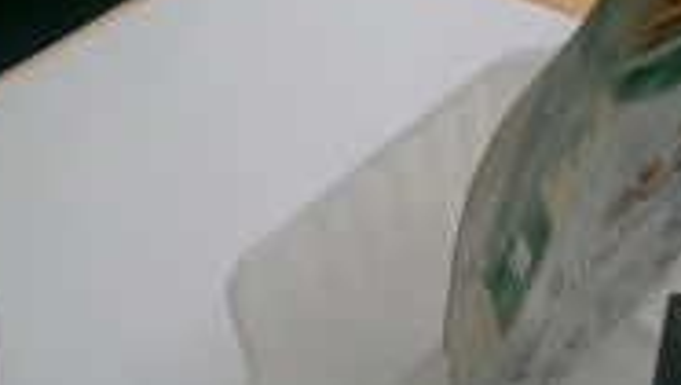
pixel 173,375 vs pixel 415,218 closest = pixel 415,218
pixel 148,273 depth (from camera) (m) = 0.320
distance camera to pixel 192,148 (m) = 0.376
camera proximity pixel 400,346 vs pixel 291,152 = pixel 400,346
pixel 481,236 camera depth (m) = 0.112
